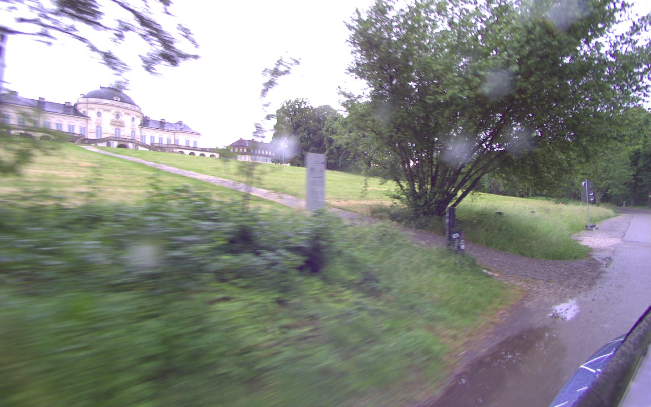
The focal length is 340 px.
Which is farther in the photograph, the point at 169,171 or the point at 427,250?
the point at 169,171

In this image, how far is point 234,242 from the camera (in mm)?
5381

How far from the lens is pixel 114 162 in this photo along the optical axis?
1957 cm

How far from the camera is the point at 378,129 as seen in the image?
11.0 m

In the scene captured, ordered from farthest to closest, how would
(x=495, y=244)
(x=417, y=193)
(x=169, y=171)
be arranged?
(x=169, y=171)
(x=417, y=193)
(x=495, y=244)

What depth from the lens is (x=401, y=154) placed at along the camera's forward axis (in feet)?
37.9

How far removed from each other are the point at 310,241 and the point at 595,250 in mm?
10293

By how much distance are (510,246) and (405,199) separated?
342 centimetres

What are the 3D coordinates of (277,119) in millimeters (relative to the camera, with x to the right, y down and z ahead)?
(-708, -1242, 5416)

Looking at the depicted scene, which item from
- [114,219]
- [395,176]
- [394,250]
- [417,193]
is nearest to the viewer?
[114,219]

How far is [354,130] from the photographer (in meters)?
12.4

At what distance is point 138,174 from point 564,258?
16.3 metres

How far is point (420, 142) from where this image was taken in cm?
1004

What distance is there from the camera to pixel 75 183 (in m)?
10.8

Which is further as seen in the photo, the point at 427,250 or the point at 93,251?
the point at 427,250

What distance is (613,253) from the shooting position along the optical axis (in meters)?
9.74

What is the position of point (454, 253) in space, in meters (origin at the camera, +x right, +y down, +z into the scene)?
(2.65, 1.04, 6.67)

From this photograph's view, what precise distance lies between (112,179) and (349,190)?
37.7ft

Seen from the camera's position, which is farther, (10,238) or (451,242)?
(451,242)

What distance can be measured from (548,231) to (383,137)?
24.7ft

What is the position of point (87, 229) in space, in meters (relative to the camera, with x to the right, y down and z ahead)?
(-3.45, 0.43, 4.98)

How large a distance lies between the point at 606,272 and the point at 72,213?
9.99m

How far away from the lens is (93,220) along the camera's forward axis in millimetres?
5091
